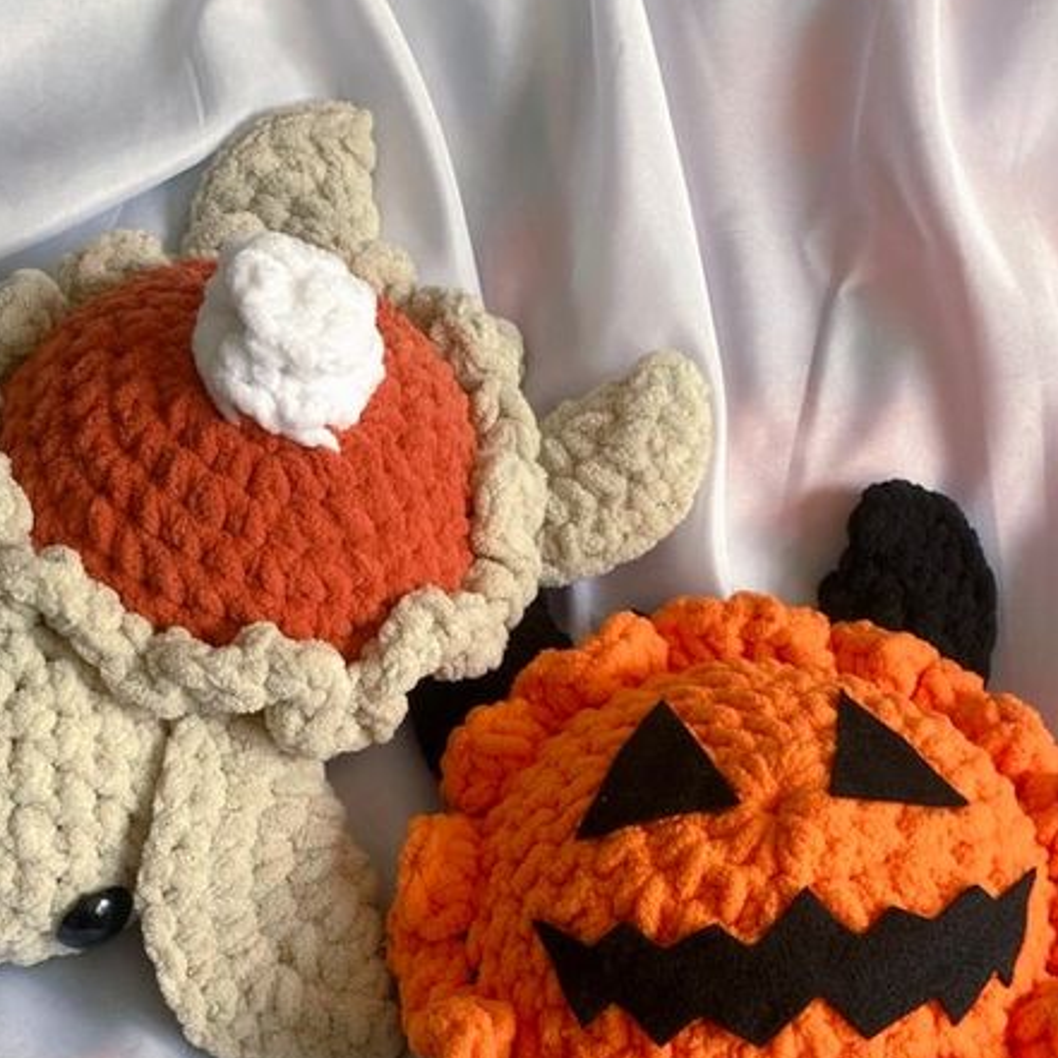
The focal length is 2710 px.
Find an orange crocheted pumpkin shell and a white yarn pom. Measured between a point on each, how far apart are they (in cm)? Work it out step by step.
Orange crocheted pumpkin shell: at (756, 920), depth ≈ 59.1 cm
White yarn pom: at (289, 339), depth ≈ 57.7 cm
Difference in the image plane ≈ 16.0 cm
Depth difference = 59.1 - 57.7 = 1.4 cm
Distance = √(difference in the image plane² + depth difference²) = √(16.0² + 1.4²) = 16.1 cm
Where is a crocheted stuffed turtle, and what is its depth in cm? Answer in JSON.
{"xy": [776, 1049], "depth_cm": 58.8}
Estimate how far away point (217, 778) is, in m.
0.63
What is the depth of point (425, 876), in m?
0.63
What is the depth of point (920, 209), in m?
0.70
